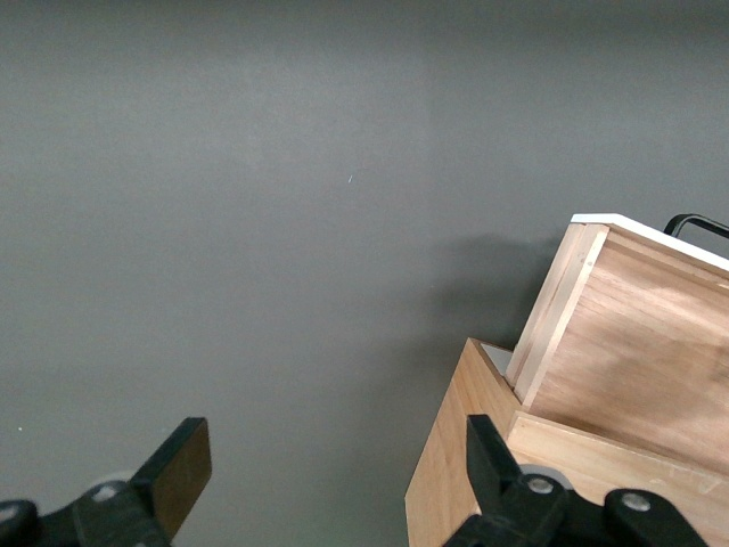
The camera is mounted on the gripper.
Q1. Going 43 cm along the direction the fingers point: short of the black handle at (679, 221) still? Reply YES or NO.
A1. NO.

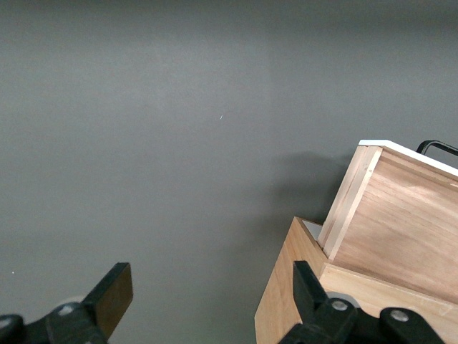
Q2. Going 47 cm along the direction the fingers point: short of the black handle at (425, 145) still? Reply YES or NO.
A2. NO.

